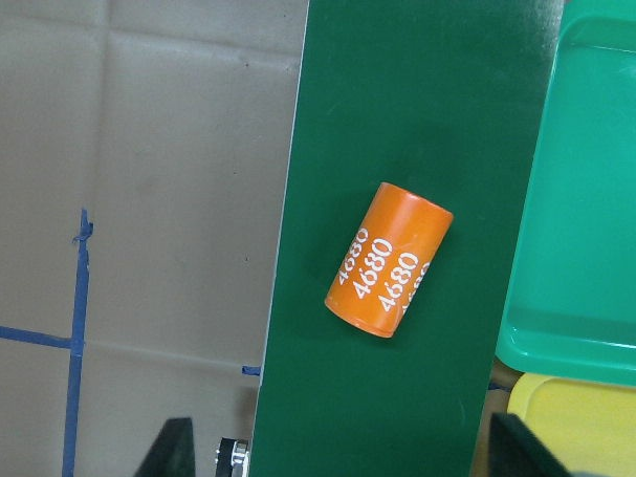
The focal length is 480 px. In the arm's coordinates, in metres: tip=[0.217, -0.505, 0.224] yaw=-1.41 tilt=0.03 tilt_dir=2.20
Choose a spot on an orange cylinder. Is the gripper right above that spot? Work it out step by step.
Orange cylinder: pixel (403, 228)
Where the gripper would land: (329, 318)
Offset right in the picture ~ 0.042 m
Offset up in the picture ~ 0.058 m
Picture right, in the arm's axes = (cos(yaw), sin(yaw)) = (cos(-1.41), sin(-1.41)) = (0.160, -0.987)
Picture up, in the arm's axes = (-sin(yaw), cos(yaw)) = (0.987, 0.160)
Move = offset right * picture right + offset up * picture up = 0.042 * (0.160, -0.987) + 0.058 * (0.987, 0.160) = (0.064, -0.032) m
New position = tip + move = (0.217, -0.505) + (0.064, -0.032) = (0.281, -0.537) m
Length of the move = sqrt(0.064**2 + (-0.032)**2) = 0.072 m
Lined up (within 0.02 m)? 0.072 >= 0.02, so no
